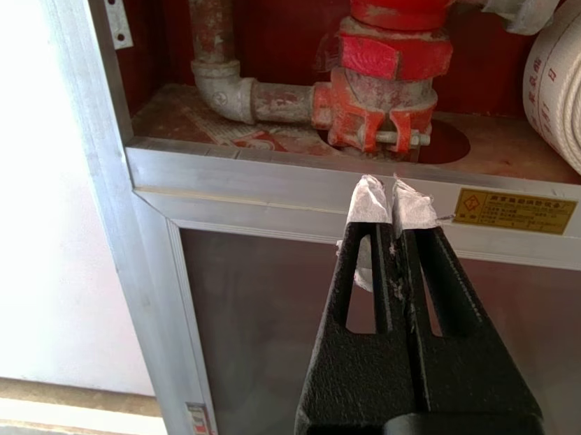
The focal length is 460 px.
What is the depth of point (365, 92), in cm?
35.4
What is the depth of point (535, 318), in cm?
42.5
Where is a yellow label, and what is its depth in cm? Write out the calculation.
Position in the image: (519, 212)
Edge pixels: (457, 205), (570, 218)
Apparent size = sqrt((570 - 457)**2 + (218 - 205)**2) = 114 px
True size ~ 8.8 cm
Distance = focal length * true size / apparent size = 460 * 8.8 / 114 = 35.5 cm
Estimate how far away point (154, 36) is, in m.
0.388
